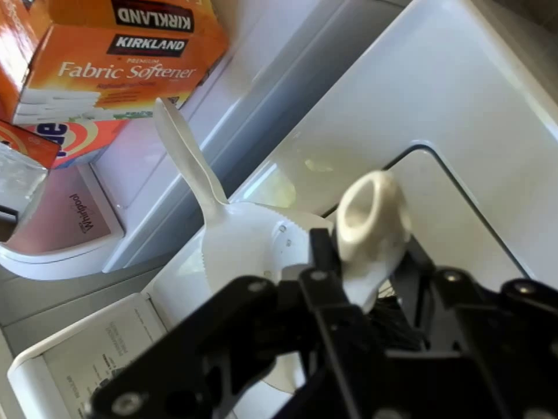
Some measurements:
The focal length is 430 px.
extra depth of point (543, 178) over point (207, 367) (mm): 197
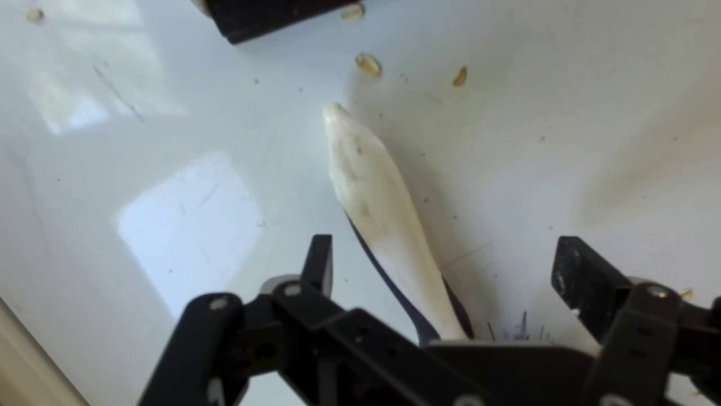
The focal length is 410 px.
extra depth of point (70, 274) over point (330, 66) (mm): 48
